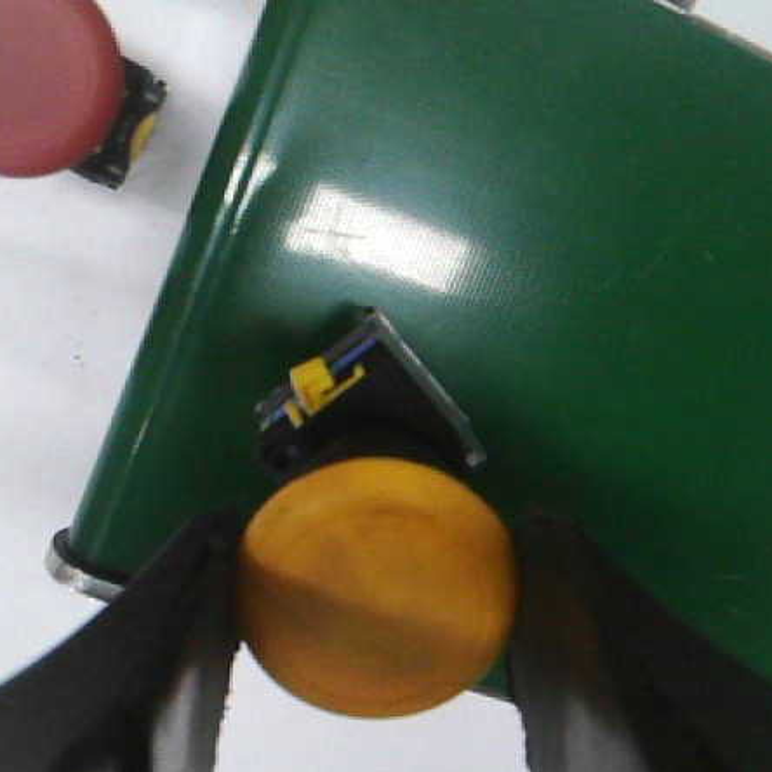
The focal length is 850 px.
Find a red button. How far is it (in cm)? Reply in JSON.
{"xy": [14, 82], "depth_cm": 15.3}
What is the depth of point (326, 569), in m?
0.114
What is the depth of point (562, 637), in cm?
10.3
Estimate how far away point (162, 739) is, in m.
0.083
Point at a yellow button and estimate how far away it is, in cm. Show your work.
Pixel: (378, 586)
Endpoints: (239, 587), (515, 587)
Apparent span = 515 - 239 = 276 px
Actual span ≈ 3.8 cm
Distance = focal length · actual span / apparent span = 850 · 3.8 / 276 = 11.7 cm
